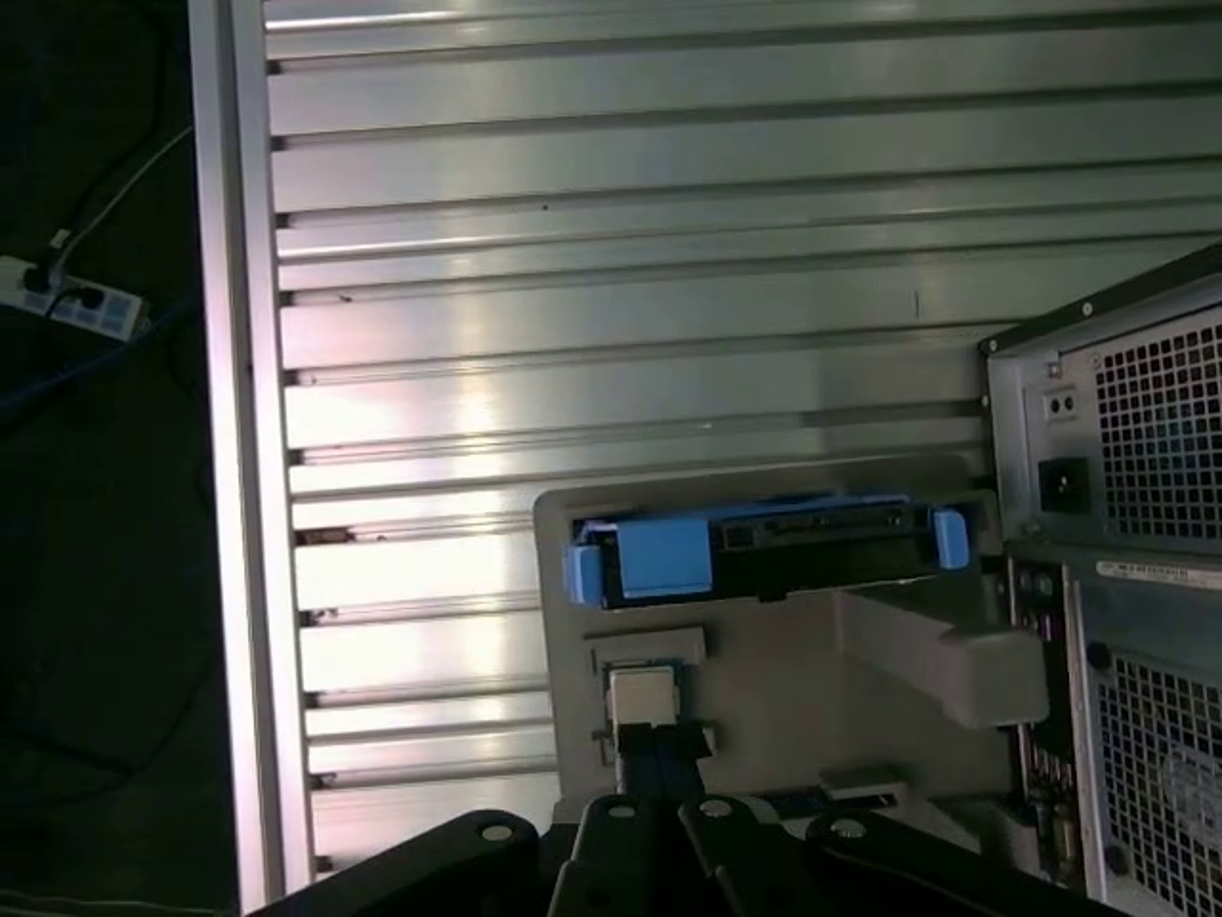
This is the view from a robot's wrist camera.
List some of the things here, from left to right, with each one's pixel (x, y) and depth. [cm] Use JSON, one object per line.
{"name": "white power strip", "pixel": [121, 316], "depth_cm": 118.2}
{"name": "silver computer case", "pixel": [1104, 409], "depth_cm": 31.8}

